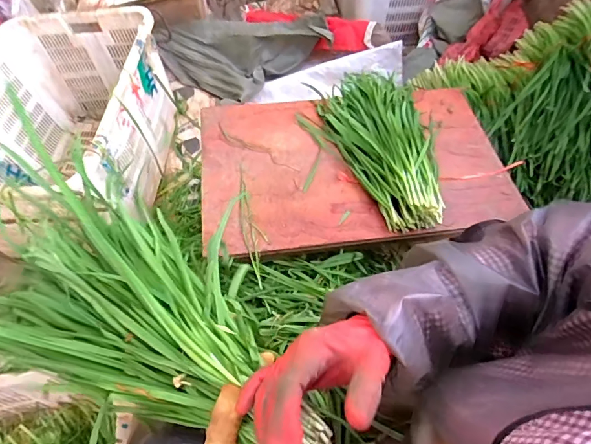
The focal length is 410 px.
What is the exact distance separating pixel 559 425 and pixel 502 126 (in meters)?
0.970

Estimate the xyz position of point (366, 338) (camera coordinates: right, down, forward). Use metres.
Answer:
(0.056, 0.092, 0.326)

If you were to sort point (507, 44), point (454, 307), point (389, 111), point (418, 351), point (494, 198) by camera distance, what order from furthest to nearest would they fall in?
point (507, 44) → point (389, 111) → point (494, 198) → point (454, 307) → point (418, 351)

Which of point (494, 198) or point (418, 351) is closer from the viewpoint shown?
point (418, 351)

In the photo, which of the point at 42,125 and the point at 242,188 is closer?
the point at 242,188

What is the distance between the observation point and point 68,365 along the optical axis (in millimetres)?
364

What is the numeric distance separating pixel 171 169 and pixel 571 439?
123.4cm

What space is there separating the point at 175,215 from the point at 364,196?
0.627 m

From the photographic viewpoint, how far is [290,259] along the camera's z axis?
0.757 metres

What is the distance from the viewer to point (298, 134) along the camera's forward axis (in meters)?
0.868

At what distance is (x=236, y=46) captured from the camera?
1.483 metres

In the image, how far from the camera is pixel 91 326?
0.383 m

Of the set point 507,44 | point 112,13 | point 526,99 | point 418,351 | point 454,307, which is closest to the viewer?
point 418,351

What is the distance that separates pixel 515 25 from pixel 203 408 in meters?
1.671

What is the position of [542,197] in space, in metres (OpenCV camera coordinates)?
(0.578, -0.057, 0.969)

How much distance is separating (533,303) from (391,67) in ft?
3.924

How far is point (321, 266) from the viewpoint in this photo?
2.426 feet

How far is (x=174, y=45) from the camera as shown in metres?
1.519

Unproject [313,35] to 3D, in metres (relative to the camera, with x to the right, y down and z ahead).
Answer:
(0.063, -0.637, 1.412)

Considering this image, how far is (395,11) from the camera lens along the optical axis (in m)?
1.551

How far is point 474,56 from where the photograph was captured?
4.417ft

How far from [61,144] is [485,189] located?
1.334 metres

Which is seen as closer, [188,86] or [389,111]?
[389,111]
